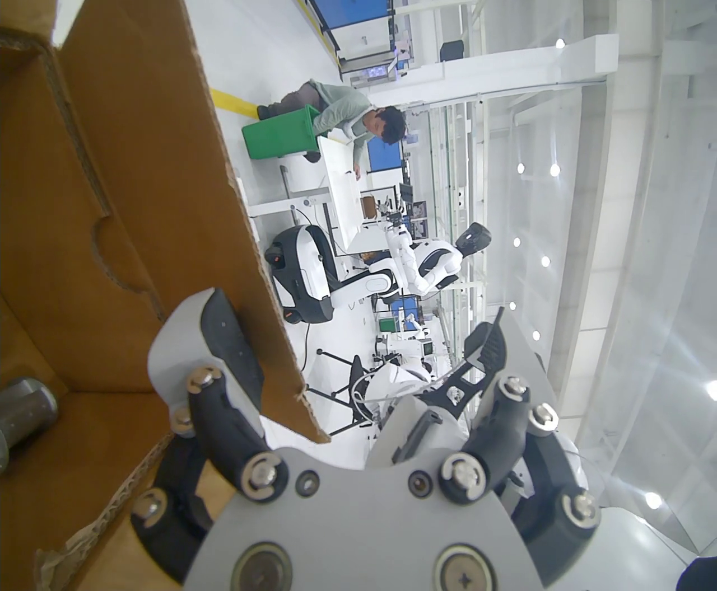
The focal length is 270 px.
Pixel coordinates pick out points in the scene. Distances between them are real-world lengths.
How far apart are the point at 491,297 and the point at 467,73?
5446mm

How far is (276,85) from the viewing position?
2267 millimetres

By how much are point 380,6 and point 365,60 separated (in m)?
1.886

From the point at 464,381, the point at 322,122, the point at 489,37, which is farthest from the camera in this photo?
the point at 489,37

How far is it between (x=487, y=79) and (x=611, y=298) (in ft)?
17.408

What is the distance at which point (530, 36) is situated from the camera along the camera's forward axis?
17.901ft

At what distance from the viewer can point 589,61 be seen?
4.671m

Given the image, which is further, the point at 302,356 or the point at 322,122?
the point at 302,356

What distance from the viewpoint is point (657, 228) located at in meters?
4.240

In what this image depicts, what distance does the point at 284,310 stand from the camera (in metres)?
1.974

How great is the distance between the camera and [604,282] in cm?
527.5

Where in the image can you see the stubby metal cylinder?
(24,412)

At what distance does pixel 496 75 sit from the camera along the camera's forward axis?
5.411 m

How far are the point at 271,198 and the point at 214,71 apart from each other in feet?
2.613

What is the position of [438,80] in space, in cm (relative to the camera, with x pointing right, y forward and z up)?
(157.9, 565.7, 469.8)

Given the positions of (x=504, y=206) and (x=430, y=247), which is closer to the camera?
(x=430, y=247)

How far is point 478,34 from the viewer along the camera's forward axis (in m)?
5.835

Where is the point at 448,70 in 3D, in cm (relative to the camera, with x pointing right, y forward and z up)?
(176.7, 552.1, 483.3)
